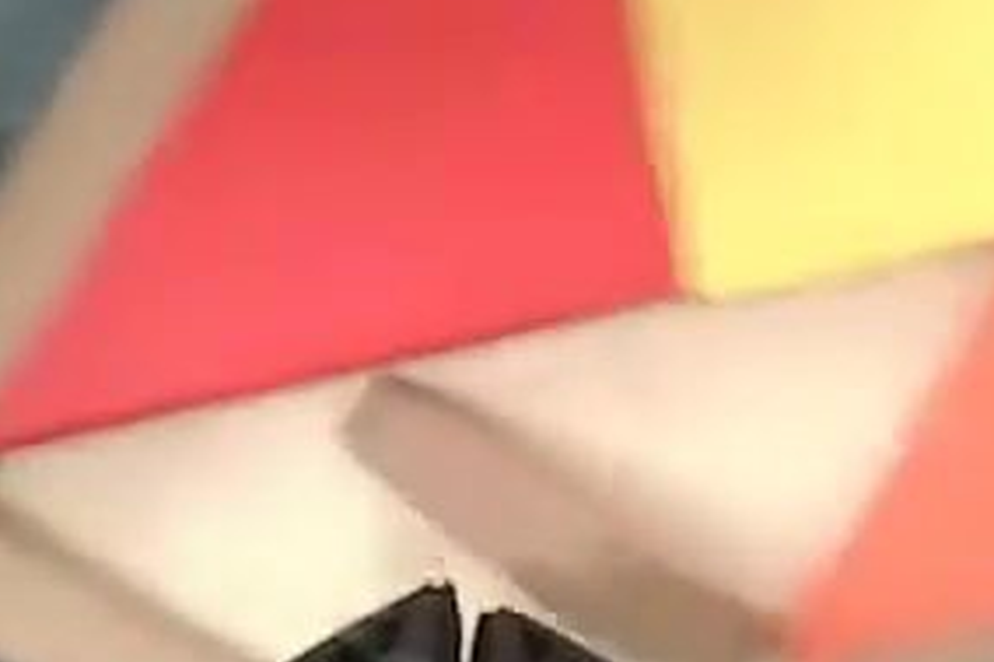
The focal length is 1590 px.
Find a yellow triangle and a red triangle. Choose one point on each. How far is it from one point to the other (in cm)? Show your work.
Yellow triangle: at (901, 64), depth ≈ 15.2 cm
Red triangle: at (404, 169), depth ≈ 14.9 cm
Difference across the image ≈ 4.8 cm
Depth difference = 15.2 - 14.9 = 0.3 cm
Straight-line distance = sqrt(difference across the image^2 + depth difference^2) = sqrt(4.8^2 + 0.3^2) = 4.8 cm
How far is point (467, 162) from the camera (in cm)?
15.0
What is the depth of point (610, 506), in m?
0.156
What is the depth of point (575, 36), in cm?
15.0
